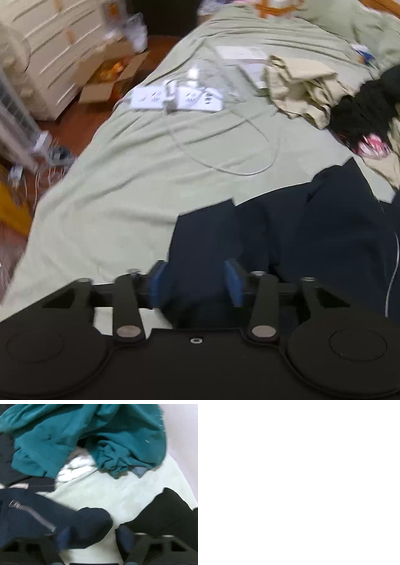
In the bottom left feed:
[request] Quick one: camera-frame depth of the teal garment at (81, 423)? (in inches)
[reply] I'd say 12.0 inches.
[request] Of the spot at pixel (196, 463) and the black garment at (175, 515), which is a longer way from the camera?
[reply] The spot at pixel (196, 463) sits farther back.
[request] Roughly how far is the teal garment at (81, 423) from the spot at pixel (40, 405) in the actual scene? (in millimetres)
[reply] They're about 131 millimetres apart.
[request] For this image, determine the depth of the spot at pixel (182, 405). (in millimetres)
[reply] 397 millimetres or so.
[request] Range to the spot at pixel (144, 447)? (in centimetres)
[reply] It's roughly 37.7 centimetres from the lens.
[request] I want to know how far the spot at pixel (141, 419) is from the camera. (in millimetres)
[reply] About 312 millimetres from the camera.
